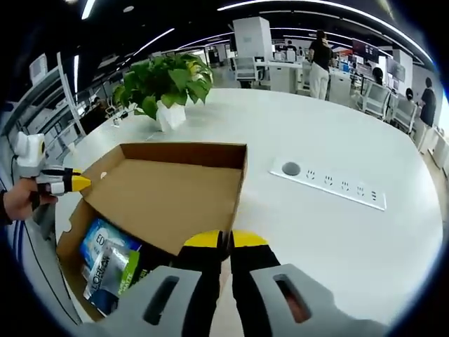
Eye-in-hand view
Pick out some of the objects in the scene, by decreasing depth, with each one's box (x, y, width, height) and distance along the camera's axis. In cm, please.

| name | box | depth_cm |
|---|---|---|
| white office chair | [274, 52, 12, 8] | 376.9 |
| white office chair | [105, 96, 11, 22] | 373.6 |
| white office chair | [286, 50, 10, 12] | 336.5 |
| white office chair | [234, 58, 29, 23] | 250.2 |
| white cabinet | [269, 66, 28, 27] | 230.4 |
| white office chair | [301, 60, 10, 30] | 179.5 |
| green potted plant | [114, 54, 98, 78] | 37.4 |
| white power strip | [269, 158, 118, 53] | 23.8 |

